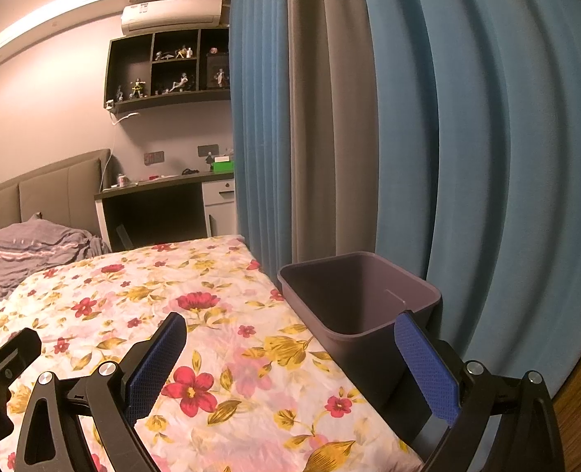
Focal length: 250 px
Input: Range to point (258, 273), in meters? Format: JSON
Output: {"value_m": 0.566}
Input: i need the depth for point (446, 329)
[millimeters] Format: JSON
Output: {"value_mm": 359}
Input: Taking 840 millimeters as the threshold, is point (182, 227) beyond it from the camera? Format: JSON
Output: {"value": true}
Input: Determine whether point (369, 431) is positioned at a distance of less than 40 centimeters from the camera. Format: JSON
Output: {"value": true}
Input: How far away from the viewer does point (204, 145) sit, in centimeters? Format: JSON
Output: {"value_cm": 195.5}
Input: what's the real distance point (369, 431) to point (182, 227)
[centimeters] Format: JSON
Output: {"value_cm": 168.8}
